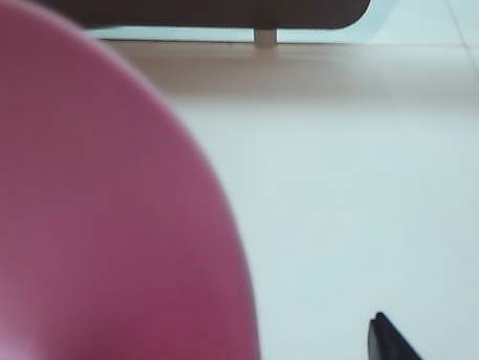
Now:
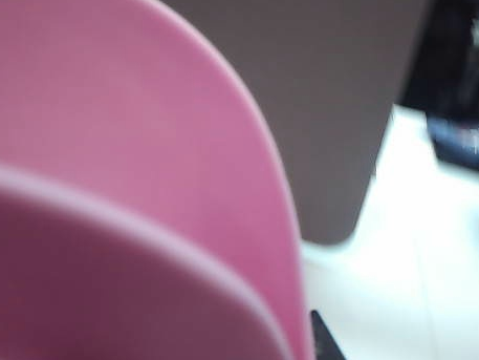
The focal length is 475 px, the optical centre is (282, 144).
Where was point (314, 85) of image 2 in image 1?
out of view
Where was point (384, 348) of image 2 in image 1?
[428, 103]
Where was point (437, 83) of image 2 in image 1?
out of view
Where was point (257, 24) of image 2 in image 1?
out of view
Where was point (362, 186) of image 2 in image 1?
out of view
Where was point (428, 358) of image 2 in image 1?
out of view
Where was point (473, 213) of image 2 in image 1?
out of view
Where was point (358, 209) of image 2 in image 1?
out of view
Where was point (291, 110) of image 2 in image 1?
out of view
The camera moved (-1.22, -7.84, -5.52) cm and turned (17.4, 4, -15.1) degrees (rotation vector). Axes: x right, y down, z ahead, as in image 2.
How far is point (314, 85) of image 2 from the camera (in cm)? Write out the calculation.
Same point in image 1: out of view, so can't triangulate
Estimated depth ≈ 48.2 cm
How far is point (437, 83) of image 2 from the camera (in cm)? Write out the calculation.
Same point in image 1: out of view, so can't triangulate
Estimated depth ≈ 248.2 cm
